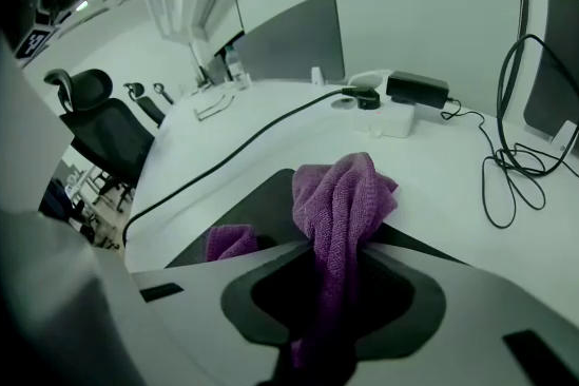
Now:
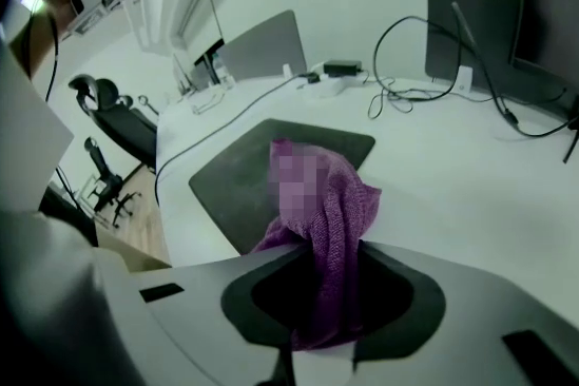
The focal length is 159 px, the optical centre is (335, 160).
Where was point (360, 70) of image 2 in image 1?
[449, 98]
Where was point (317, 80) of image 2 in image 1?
[376, 105]
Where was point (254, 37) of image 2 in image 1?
[278, 28]
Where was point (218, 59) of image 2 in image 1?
[233, 53]
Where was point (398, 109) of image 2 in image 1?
[520, 195]
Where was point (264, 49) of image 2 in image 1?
[289, 44]
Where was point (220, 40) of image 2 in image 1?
[241, 31]
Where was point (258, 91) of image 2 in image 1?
[280, 101]
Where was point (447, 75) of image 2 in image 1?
[550, 128]
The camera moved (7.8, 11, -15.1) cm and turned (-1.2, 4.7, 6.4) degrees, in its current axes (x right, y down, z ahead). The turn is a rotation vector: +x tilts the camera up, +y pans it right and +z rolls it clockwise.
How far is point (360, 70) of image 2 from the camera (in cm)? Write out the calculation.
Same point in image 1: (449, 98)
Lens distortion: too large to triangulate
Depth: about 36.5 cm
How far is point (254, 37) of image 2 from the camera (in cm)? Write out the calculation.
Same point in image 1: (278, 28)
Lens distortion: too large to triangulate
Depth: about 56.8 cm
